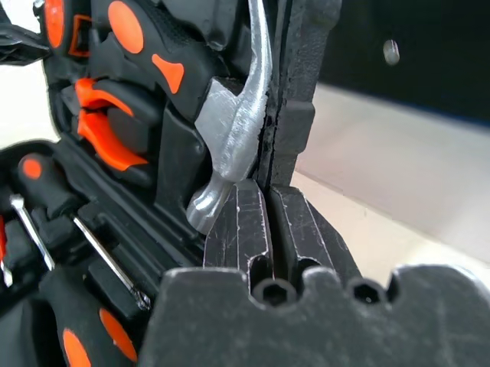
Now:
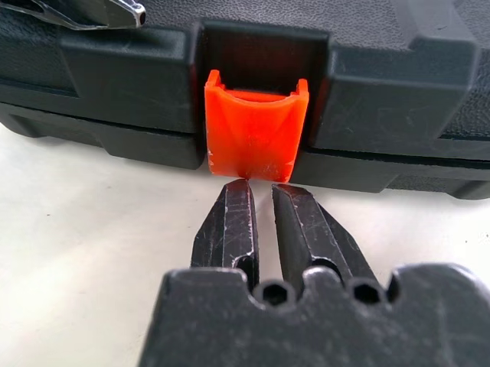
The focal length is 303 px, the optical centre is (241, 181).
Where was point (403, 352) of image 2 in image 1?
on the gripper
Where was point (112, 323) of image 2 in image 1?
out of view
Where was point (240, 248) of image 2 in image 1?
on the gripper
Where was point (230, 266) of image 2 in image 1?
on the gripper
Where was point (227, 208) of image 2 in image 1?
on the gripper
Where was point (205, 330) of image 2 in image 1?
on the gripper
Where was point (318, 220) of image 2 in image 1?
on the gripper
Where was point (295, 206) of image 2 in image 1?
on the gripper
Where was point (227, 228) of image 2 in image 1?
on the gripper
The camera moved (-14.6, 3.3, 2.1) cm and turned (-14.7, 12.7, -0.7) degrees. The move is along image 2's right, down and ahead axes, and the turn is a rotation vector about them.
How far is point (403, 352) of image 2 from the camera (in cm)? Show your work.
Same point in image 1: it moves with the camera, so can't triangulate
Estimated depth ≈ 3.9 cm
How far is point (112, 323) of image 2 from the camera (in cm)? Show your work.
Same point in image 1: out of view, so can't triangulate
Estimated depth ≈ 9.8 cm
